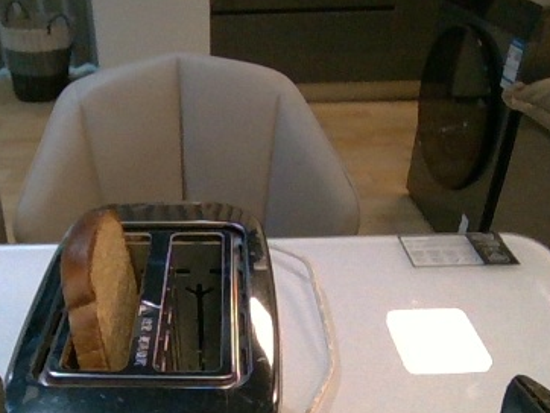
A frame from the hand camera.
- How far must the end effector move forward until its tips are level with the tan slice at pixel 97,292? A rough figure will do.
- 22 cm in the pointing direction.
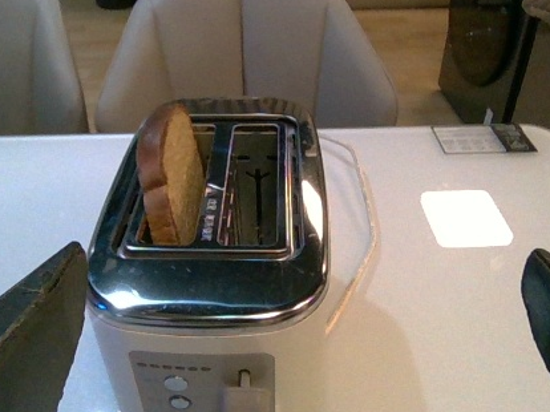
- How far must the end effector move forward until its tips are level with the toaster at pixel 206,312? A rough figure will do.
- 13 cm in the pointing direction.
